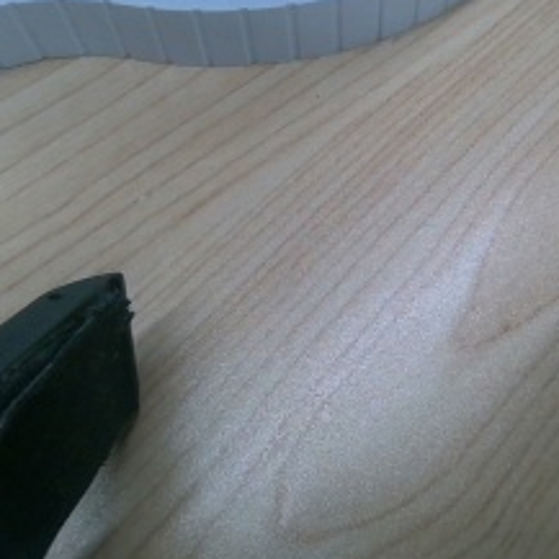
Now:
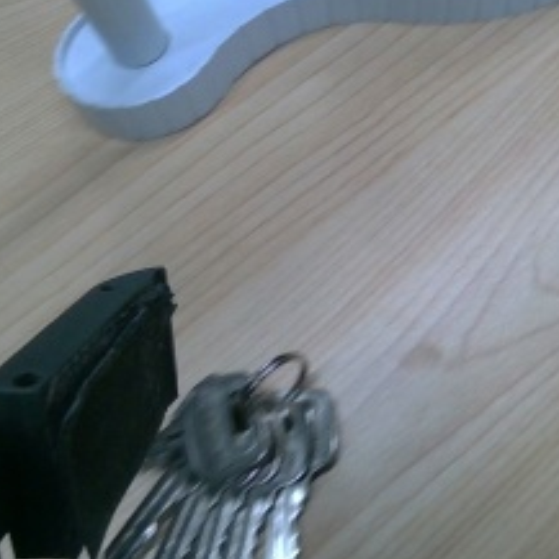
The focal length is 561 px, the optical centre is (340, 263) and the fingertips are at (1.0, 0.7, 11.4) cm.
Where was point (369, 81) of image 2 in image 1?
[81, 148]
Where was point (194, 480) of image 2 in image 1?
out of view
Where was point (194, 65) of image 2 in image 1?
out of view
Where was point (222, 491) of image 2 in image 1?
out of view
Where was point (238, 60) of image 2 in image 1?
out of view
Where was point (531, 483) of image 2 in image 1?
out of view
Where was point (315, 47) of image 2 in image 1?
[16, 90]
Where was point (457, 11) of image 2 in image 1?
[224, 49]
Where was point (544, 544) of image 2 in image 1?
out of view
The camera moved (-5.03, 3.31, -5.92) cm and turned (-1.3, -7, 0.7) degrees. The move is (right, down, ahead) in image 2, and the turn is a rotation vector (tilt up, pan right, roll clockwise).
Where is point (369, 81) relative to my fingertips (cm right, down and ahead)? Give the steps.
In image 1: (81, 148)
Lens distortion: small
With the camera's turn undone = (81, 148) rotated by (1.3, 7, -0.7) degrees = (158, 143)
Parallax in x = 158 - 369 = -211 px
Pixels from centre = 158 - 340 = -182 px
Depth = (focal length * move right - pixels from centre * move ahead) / parallax = (561 * (-5.03) - (-182) * (-5.92)) / (-211) = (-2821.83 - 1077.44) / (-211) = -3899.27 / (-211) = 18.5 cm
Right of the camera = (x - centre x) * depth / focal length = (369 - 340) * 18.5 / 561 = 1.0 cm
Down from the camera = (y - centre y) * depth / focal length = (81 - 263) * 18.5 / 561 = -6.0 cm
Offset = (right, down, depth) - fingertips = (1.0, -6.0, 18.5) - (1.0, 0.7, 11.4) = (0.0, -6.7, 7.1) cm
Between the fingers? no
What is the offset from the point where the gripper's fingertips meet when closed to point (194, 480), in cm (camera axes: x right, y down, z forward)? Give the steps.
In image 1: out of view, so can't triangulate
Estimated depth ~ 13.4 cm
Right of the camera = (x - centre x) * depth / focal length = (194 - 340) * 13.4 / 561 = -3.5 cm
Down from the camera = (y - centre y) * depth / focal length = (480 - 263) * 13.4 / 561 = 5.2 cm
Offset = (right, down, depth) - fingertips = (-3.5, 5.2, 13.4) - (1.0, 0.7, 11.4) = (-4.5, 4.5, 2.0) cm
Between the fingers? no
